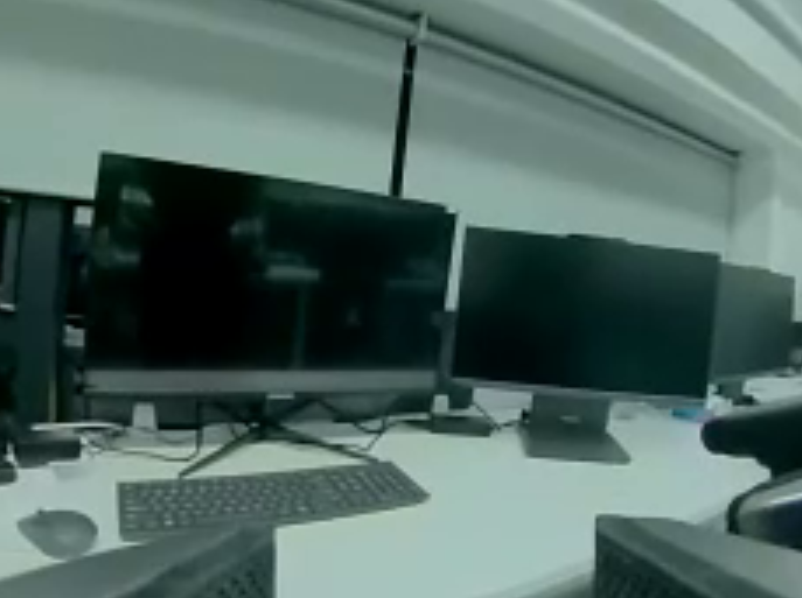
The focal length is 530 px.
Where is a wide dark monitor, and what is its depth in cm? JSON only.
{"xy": [222, 285], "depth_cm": 78.7}
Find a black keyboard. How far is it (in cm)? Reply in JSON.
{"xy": [152, 508], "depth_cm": 57.8}
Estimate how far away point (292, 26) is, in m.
1.245
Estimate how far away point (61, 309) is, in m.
1.055
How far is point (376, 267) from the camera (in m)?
0.930
